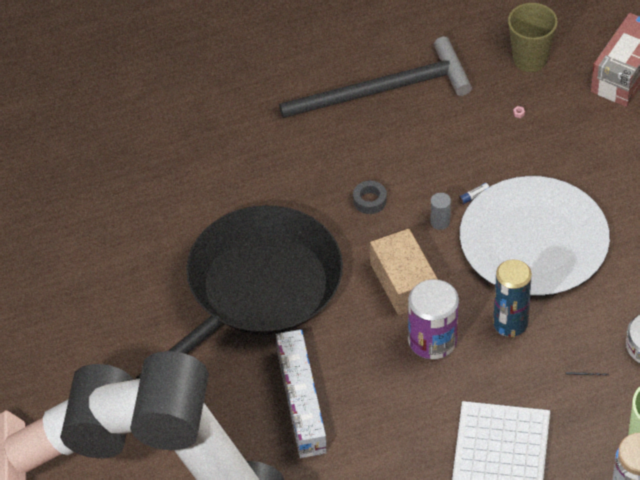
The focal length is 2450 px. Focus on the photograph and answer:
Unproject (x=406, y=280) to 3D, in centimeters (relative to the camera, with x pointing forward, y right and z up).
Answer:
(370.8, 13.1, -6.1)

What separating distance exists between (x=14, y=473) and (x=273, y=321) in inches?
21.35

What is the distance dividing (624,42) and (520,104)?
0.641 feet

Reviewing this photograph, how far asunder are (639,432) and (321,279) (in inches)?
22.42

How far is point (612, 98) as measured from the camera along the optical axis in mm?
3982

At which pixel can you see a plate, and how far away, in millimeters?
(536, 232), 3823 millimeters

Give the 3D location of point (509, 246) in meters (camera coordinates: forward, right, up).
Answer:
(3.808, 0.295, -0.010)

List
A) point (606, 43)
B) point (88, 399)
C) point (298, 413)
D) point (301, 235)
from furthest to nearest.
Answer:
point (606, 43)
point (301, 235)
point (298, 413)
point (88, 399)

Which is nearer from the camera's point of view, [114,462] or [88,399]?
[88,399]

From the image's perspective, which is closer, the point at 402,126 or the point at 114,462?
the point at 114,462

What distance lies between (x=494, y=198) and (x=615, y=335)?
31.0 centimetres

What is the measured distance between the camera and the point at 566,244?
12.492 feet

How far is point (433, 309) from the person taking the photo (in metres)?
3.61

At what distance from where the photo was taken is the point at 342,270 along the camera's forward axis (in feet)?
12.26

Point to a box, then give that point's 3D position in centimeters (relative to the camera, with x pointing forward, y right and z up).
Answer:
[399, 266], at (372.4, 12.1, -4.0)

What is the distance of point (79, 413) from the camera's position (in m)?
3.28

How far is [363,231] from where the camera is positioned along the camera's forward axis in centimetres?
383.8

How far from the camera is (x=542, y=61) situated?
13.161 feet

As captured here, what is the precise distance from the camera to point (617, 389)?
364.7 cm
